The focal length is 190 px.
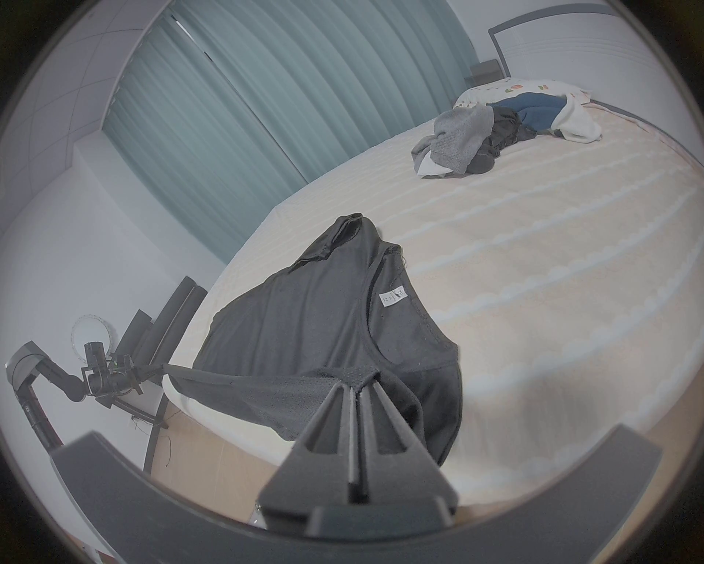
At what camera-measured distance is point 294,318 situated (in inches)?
12.24

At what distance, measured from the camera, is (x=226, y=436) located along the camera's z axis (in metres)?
0.23

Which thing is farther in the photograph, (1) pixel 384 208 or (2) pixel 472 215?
(1) pixel 384 208

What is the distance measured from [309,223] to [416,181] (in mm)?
363

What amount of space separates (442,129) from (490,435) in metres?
0.49

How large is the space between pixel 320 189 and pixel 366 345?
923 millimetres

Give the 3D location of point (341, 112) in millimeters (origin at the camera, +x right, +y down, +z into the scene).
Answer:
(-70, -1230, 1090)

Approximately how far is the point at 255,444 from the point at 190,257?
2.50 m

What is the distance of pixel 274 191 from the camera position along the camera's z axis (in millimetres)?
1592

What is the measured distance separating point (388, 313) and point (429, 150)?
1.393ft

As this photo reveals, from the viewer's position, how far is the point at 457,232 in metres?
0.25

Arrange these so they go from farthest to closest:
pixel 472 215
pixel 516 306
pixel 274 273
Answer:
1. pixel 274 273
2. pixel 472 215
3. pixel 516 306

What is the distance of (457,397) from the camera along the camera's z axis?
12.7cm

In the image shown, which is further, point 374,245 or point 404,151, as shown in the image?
point 404,151

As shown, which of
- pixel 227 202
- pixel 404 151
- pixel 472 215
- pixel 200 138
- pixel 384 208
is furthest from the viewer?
pixel 227 202

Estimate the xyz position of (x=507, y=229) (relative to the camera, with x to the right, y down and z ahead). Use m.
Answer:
(0.203, -0.069, 0.200)

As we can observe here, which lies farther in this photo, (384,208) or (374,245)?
(384,208)

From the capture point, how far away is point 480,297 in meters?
0.17

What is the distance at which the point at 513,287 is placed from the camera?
0.517 feet

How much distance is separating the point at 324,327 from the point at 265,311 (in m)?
0.18

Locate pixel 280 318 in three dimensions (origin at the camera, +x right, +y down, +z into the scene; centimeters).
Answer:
(-13.0, 6.5, 33.4)

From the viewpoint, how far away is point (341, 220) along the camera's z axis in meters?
0.38

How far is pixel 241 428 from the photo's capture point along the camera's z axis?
211mm
